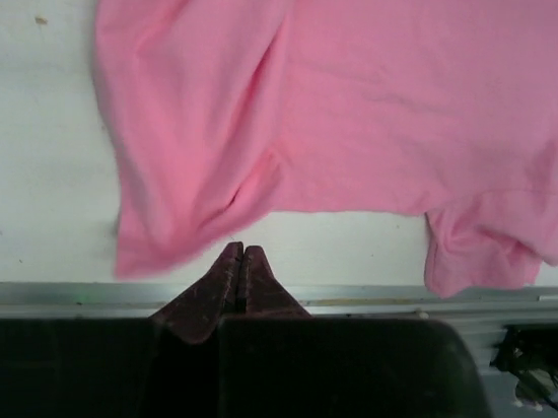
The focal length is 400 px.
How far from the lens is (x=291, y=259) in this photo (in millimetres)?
384

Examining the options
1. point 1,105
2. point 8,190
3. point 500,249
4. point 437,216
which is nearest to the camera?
point 1,105

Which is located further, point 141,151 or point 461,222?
point 461,222

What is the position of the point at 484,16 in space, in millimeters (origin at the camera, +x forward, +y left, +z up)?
(337, -171, 161)

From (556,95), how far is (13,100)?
46.8 cm

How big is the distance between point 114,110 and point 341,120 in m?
0.183

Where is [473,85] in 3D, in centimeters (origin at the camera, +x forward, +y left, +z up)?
(36.0, -17.3, 11.0)

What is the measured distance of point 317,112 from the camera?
1.090 feet

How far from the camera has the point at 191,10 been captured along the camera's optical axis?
0.278m

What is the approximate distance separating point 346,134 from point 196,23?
0.151 m

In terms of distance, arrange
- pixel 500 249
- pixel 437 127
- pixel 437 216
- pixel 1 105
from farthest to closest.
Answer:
pixel 500 249 → pixel 437 216 → pixel 437 127 → pixel 1 105

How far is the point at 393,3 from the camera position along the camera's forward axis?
314mm

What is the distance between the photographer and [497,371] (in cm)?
54.0

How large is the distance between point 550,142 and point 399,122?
175 millimetres

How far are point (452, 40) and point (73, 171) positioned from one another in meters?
0.327

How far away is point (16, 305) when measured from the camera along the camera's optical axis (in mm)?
330

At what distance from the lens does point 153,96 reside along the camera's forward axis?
294 millimetres

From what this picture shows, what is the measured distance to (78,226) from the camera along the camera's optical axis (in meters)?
0.317

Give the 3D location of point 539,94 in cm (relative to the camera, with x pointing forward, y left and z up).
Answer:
(38.2, -24.4, 10.7)

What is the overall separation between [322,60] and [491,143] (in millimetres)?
193

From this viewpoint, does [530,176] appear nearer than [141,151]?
No

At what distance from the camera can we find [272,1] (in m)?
0.290

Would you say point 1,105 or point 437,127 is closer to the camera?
point 1,105
